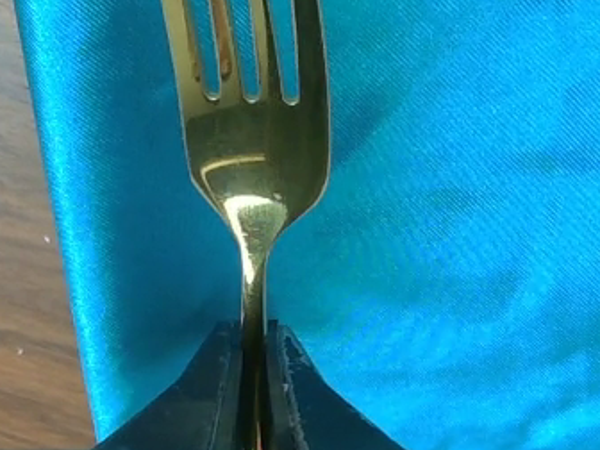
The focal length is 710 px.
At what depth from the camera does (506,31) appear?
126 millimetres

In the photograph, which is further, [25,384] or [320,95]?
[25,384]

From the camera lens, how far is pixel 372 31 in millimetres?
127

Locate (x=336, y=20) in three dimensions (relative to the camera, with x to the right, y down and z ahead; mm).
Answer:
(6, -36, 126)

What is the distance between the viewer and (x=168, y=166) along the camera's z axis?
0.444 ft

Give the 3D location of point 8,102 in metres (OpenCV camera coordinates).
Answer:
(-0.058, -0.024, 0.136)

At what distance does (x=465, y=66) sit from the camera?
12.9 centimetres

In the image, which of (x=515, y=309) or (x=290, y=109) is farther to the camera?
(x=515, y=309)

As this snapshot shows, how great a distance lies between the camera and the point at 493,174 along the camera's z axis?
0.138 meters

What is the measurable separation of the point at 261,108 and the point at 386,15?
0.095 ft

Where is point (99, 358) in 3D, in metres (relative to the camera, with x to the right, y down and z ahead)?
(-0.044, 0.029, 0.149)

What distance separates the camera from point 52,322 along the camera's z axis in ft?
0.522

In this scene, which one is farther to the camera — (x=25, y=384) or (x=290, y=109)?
(x=25, y=384)

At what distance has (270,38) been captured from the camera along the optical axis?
11.6cm

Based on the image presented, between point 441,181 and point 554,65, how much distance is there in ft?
0.094

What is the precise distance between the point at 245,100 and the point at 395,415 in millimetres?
86

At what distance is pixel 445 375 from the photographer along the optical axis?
159mm

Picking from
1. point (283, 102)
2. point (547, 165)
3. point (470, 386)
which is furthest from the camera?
point (470, 386)

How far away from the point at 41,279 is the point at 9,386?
0.111 ft

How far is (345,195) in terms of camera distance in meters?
0.141

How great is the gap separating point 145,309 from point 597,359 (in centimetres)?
9.9

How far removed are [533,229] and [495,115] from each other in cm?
2.6

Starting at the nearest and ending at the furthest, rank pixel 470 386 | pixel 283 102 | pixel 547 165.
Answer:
pixel 283 102, pixel 547 165, pixel 470 386
